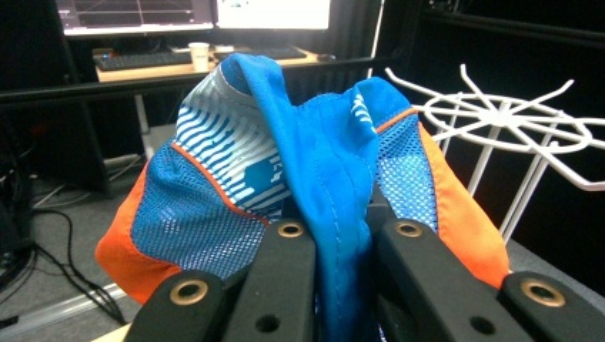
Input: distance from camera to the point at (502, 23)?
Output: ~113.1 cm
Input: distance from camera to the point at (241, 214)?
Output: ~10.4 cm
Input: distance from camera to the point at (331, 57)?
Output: ~137.1 cm
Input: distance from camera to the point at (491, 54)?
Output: ~126.3 cm
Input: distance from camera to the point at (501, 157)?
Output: ~137.3 cm
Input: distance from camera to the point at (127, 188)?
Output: ~174.8 cm
